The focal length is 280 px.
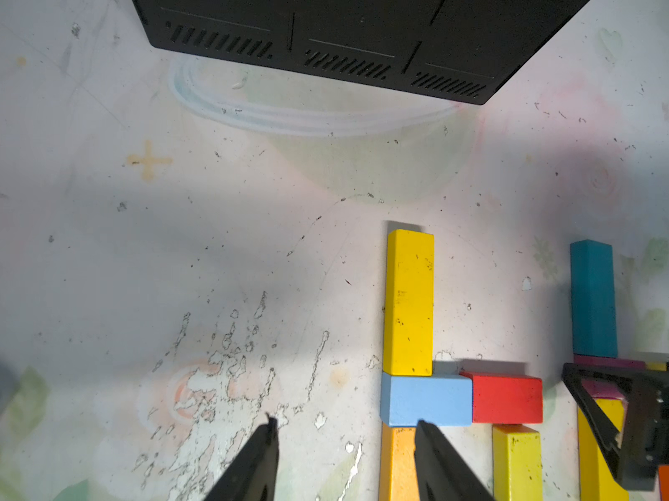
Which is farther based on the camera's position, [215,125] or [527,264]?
[527,264]

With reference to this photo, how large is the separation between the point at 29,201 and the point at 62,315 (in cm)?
6.1

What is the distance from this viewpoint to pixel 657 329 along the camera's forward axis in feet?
0.816

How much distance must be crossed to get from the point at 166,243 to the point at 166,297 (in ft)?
0.097

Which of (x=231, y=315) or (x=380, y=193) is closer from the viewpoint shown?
(x=231, y=315)

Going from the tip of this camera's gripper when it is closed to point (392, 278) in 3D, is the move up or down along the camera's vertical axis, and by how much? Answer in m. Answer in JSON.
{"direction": "up", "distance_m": 0.036}

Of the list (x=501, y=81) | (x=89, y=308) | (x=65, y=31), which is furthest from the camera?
(x=501, y=81)

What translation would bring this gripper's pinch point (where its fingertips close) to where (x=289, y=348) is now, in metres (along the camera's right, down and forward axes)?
(-0.033, 0.004, 0.083)

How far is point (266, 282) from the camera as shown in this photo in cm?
18.0

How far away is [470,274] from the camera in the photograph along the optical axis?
212 mm

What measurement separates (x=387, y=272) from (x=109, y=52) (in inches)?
8.47

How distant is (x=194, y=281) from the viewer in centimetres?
17.1

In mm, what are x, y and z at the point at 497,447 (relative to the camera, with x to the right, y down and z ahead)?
(116, 132, 189)

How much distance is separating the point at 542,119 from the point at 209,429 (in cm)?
34.9

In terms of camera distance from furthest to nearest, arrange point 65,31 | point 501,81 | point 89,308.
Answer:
point 501,81
point 65,31
point 89,308

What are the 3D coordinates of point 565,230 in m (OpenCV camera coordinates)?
(0.205, -0.016, 0.241)

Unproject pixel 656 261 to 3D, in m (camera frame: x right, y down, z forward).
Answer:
(0.318, 0.010, 0.261)

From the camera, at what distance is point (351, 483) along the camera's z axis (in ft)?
0.559

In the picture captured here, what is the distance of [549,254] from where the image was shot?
9.18 inches

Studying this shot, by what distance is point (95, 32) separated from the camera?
183 mm

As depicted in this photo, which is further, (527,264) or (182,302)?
(527,264)

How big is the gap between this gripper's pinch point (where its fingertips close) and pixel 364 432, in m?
0.102

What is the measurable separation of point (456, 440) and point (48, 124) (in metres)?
0.314

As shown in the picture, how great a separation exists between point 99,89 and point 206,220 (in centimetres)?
9.5

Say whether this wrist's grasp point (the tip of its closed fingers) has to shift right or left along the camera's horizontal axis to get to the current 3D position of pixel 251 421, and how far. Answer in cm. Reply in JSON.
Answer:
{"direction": "left", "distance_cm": 5.3}

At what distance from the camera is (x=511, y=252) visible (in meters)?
0.224

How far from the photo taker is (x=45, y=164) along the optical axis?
0.544 ft
